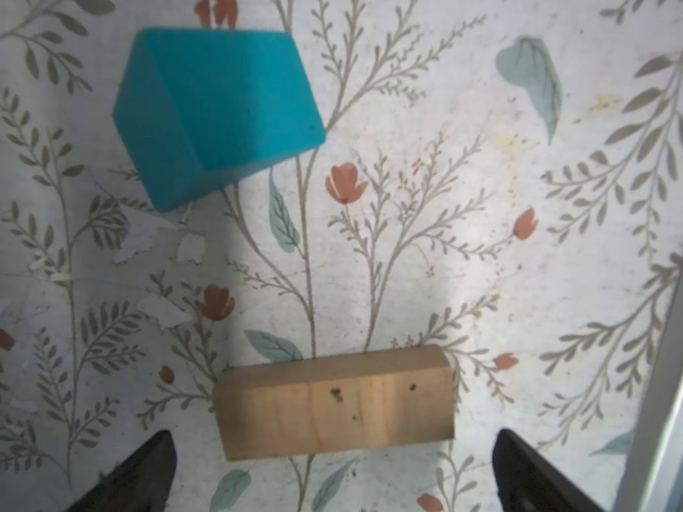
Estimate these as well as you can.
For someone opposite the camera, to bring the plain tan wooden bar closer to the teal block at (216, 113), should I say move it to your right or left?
Right.
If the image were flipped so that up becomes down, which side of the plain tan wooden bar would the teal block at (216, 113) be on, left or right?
Left.
